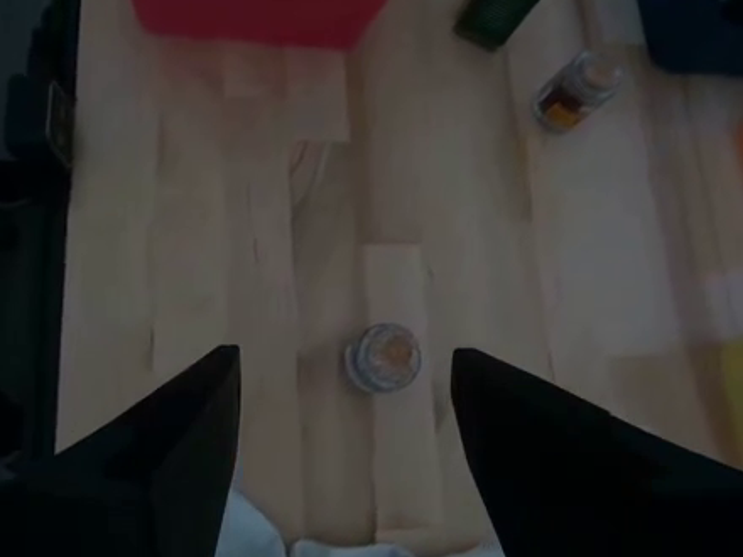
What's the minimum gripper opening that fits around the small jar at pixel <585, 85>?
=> 3.7 cm or so.
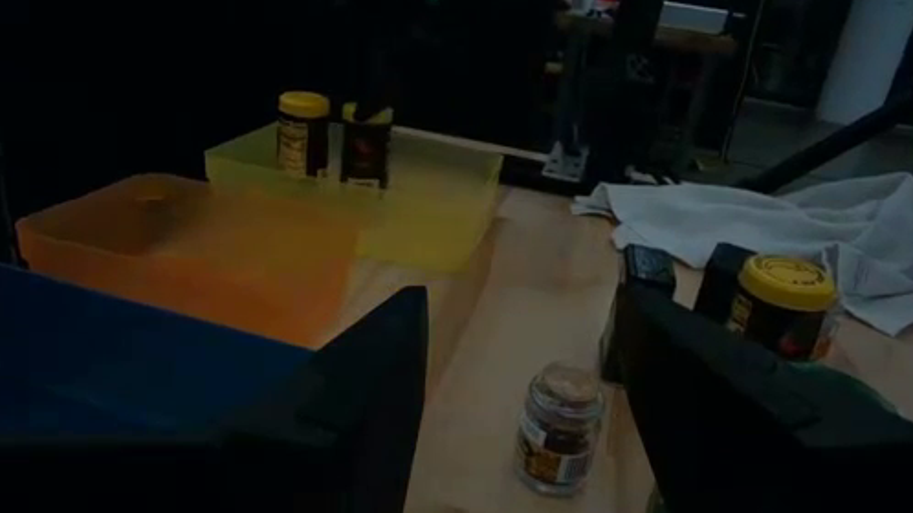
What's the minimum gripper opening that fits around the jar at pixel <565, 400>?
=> 4.1 cm or so.
